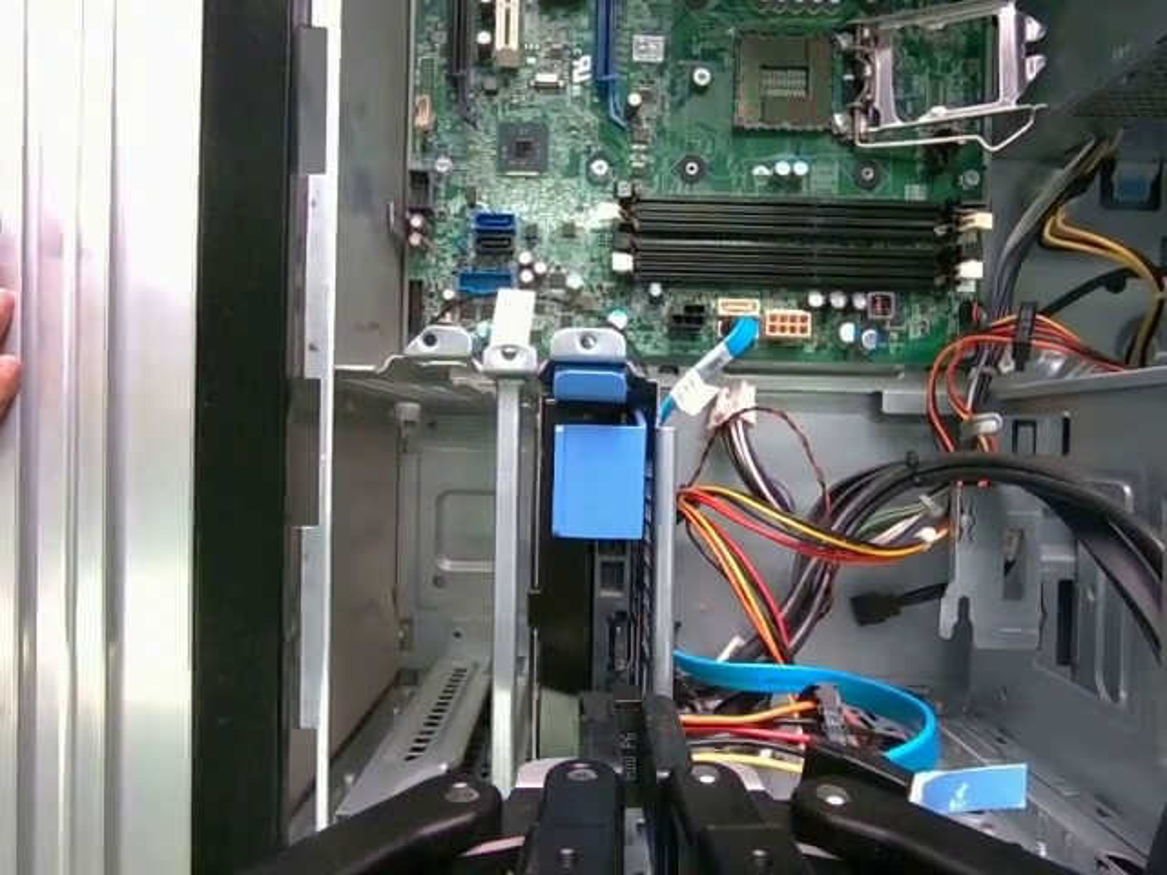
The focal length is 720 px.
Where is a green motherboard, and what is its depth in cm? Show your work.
Pixel: (650, 128)
Edges: (411, 176), (980, 184)
Size in pixels = √((980 − 411)² + (184 − 176)²) = 569 px
Real size ≈ 23.8 cm
Distance = focal length × real size / size in pixels = 720 × 23.8 / 569 = 30.1 cm
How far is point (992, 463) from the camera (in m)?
0.25
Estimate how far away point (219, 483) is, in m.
0.15
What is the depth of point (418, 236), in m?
0.29
